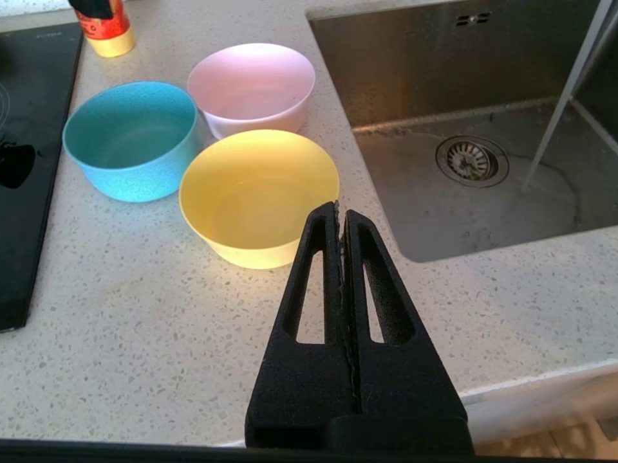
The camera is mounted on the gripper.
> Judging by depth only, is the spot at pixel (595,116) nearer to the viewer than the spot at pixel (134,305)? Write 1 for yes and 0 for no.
0
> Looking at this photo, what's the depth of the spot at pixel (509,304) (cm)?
30.6 cm
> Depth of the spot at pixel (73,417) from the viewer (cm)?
26.6 cm
